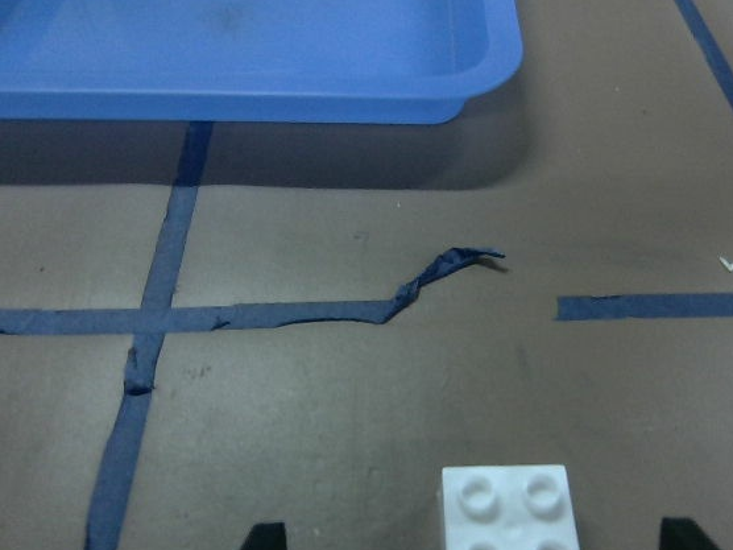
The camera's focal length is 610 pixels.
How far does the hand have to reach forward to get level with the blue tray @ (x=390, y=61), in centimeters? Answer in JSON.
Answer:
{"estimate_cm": 14.9}
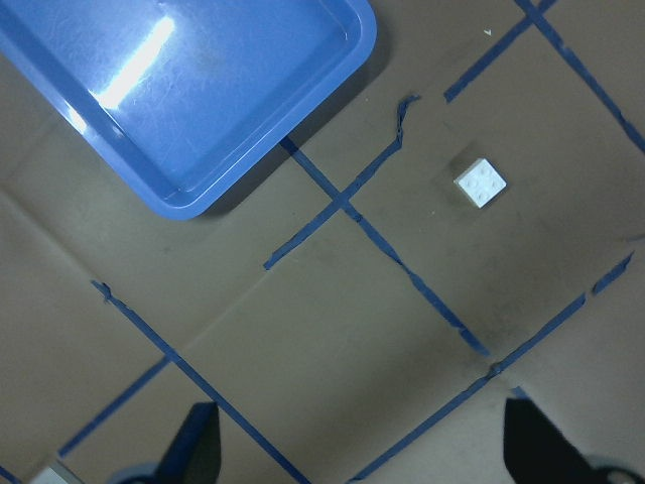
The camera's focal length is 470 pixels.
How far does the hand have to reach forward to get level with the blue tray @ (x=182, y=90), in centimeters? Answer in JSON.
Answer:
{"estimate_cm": 30.2}
